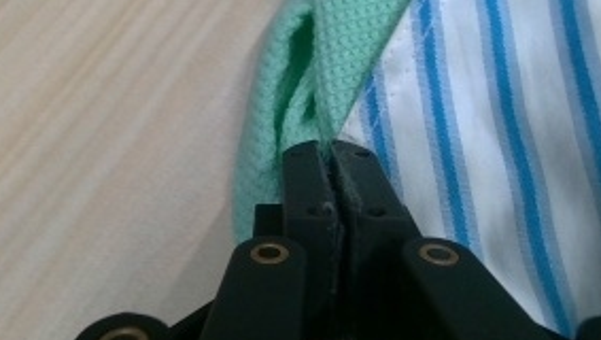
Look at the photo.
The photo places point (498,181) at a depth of 4.2 inches.
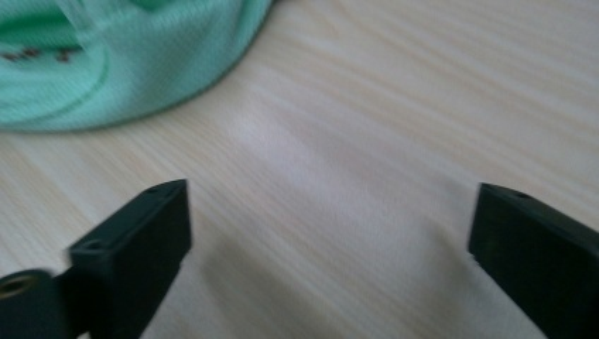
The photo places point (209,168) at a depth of 4.7 inches.
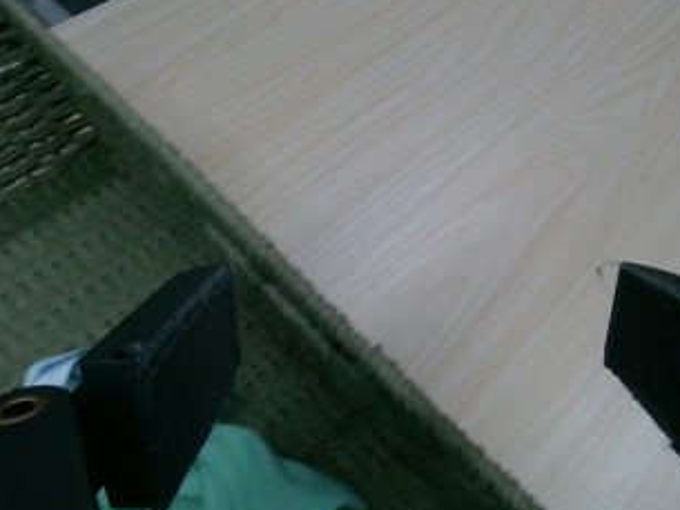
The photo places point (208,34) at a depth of 15.2 inches.
